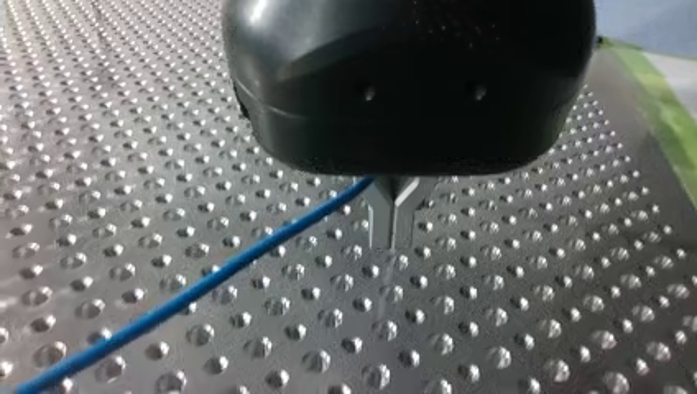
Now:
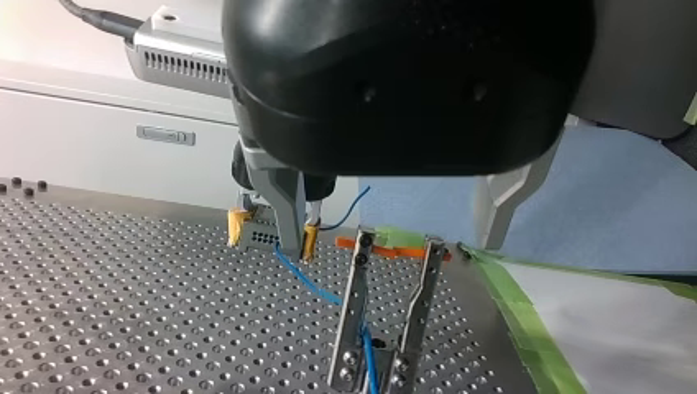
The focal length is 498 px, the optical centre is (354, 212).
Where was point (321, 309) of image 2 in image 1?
hidden
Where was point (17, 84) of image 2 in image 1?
out of view
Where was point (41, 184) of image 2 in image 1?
out of view
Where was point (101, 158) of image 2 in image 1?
out of view
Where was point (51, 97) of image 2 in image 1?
out of view
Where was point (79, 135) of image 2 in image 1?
out of view
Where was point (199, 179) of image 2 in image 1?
out of view
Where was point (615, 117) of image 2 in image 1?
out of view
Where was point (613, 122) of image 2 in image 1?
out of view
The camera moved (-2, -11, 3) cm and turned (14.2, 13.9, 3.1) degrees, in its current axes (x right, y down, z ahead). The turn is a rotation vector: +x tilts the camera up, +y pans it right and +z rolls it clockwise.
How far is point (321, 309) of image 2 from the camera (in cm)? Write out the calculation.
Same point in image 1: hidden, so can't triangulate
Depth by eye ≈ 44.5 cm
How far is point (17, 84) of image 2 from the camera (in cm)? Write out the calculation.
Same point in image 1: out of view, so can't triangulate
Depth by eye ≈ 100.1 cm
